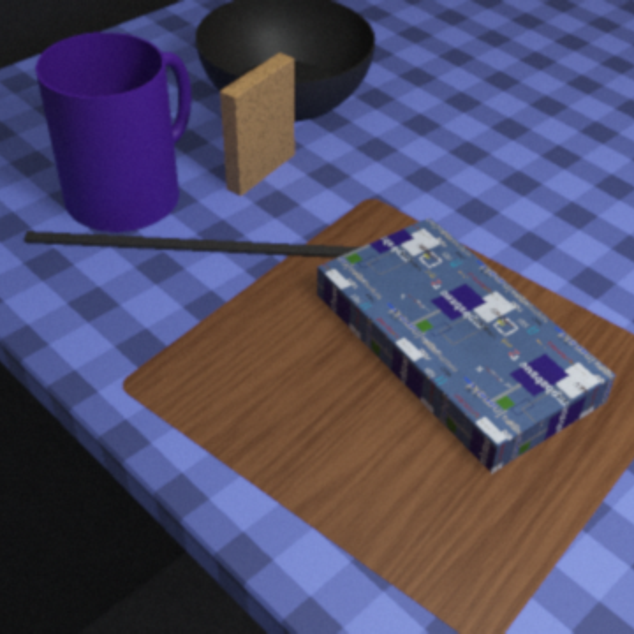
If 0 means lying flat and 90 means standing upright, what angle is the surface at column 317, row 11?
79 deg

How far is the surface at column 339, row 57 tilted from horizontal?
52 deg

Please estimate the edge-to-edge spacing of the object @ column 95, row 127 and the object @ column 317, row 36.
4.2 centimetres

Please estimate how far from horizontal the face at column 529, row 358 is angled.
0 deg

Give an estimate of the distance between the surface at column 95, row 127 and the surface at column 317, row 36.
29.6 centimetres

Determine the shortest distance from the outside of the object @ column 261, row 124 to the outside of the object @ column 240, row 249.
5.5 centimetres

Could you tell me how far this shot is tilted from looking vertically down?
45 deg

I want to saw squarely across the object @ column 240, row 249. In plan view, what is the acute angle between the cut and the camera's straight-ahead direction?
3 deg

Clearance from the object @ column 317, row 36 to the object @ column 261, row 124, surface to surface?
1.2 centimetres

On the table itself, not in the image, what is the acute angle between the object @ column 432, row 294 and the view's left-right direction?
56 deg

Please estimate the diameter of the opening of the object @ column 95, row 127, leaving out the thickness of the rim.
8.0 centimetres

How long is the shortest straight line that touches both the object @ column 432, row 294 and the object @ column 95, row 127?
13.7 centimetres

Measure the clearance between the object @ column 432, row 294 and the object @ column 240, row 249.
1.1 centimetres

